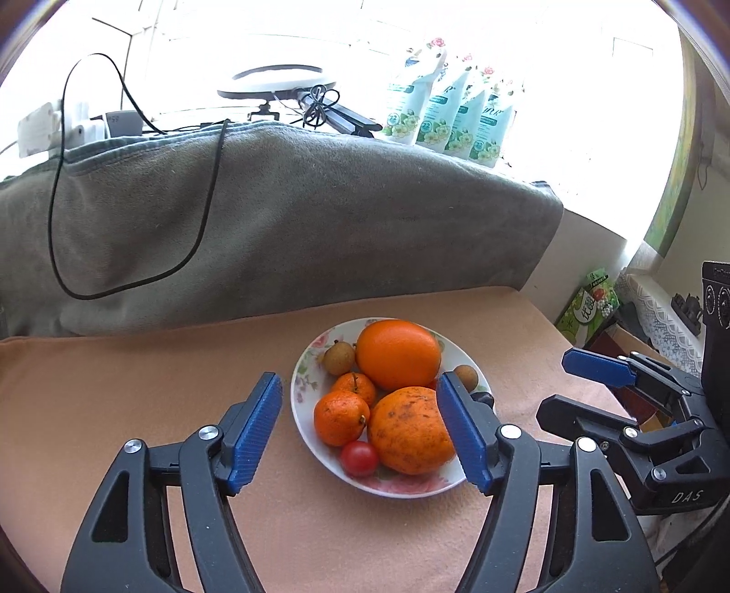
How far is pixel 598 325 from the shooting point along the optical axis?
1.832ft

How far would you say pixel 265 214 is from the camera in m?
0.208

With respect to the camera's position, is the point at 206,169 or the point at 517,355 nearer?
the point at 206,169

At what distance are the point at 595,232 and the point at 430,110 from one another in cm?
48.6

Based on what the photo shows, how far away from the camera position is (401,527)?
6.15 inches

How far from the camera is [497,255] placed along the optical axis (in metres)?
0.374

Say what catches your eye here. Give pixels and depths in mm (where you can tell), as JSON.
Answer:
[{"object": "floral white plate", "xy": [301, 388], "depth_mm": 214}, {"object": "grey blanket", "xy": [274, 219], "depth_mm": 210}, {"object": "ring light", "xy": [276, 85]}, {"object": "black cable", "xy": [204, 219]}, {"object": "green box", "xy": [589, 310], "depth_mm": 585}]

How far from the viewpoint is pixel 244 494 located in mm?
156

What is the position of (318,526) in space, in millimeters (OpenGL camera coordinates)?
(-29, -157, -150)

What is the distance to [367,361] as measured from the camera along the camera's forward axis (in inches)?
8.95

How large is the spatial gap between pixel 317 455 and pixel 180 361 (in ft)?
0.527

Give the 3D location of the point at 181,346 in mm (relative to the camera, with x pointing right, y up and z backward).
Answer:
(-177, -43, -237)

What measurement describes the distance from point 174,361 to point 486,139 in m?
0.603

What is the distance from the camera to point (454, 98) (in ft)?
1.187

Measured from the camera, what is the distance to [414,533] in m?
0.152

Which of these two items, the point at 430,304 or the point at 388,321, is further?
the point at 430,304

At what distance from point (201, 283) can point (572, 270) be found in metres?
0.742

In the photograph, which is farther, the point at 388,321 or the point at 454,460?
the point at 388,321
